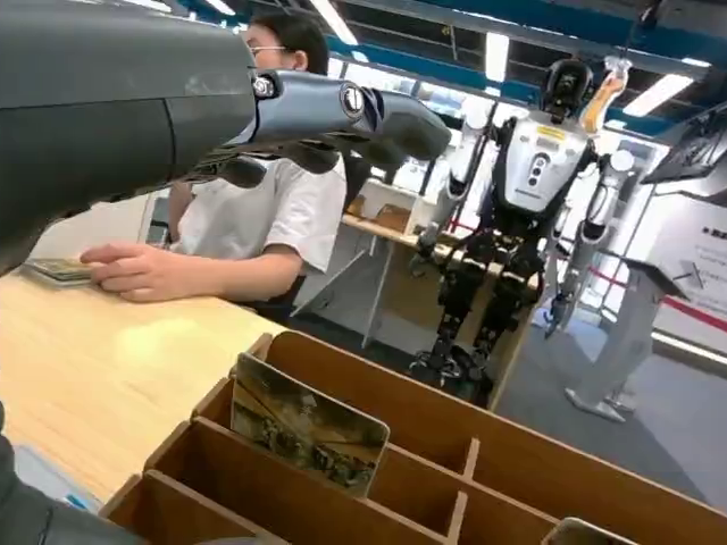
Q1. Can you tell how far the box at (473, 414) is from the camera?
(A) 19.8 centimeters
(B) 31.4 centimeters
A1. A

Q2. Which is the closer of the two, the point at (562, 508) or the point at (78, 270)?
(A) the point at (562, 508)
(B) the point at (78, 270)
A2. A

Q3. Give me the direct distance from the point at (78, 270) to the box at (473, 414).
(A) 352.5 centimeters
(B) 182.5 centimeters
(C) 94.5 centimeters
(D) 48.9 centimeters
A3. D

